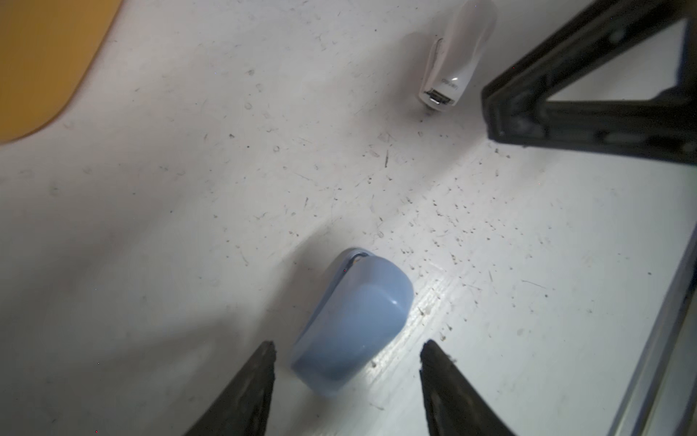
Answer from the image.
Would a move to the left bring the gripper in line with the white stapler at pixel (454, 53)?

Nope.

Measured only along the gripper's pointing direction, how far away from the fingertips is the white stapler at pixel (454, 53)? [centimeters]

About 11.0 cm along the axis.

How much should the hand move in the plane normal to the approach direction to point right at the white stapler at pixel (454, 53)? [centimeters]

The gripper should go 6.7 cm to the right and 10.2 cm up.

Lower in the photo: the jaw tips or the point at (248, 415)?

The point at (248, 415) is lower in the photo.

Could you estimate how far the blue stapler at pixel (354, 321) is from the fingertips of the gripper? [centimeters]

Distance is 1.9 cm.

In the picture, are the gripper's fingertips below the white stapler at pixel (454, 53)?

Yep.

